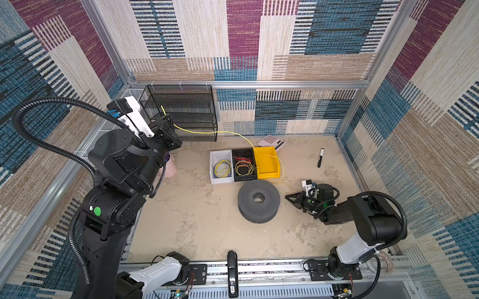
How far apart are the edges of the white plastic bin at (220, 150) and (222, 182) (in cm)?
19.0
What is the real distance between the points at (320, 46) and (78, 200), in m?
1.14
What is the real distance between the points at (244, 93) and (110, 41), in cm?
63.4
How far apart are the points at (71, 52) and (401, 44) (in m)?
1.26
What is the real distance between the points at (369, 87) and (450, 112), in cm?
44.2
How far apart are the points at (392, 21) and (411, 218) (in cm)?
81.6
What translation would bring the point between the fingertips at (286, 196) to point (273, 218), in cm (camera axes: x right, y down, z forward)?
-6.8, 9.4, -4.0
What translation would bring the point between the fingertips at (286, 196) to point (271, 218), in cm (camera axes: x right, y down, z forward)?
-7.9, 9.5, -4.3
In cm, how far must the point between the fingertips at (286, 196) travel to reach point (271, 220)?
13.7
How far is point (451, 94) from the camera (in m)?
0.60
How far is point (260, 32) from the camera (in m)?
0.80
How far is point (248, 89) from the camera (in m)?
1.03
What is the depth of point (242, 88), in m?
1.02
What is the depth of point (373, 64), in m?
0.92
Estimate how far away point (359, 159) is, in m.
1.08
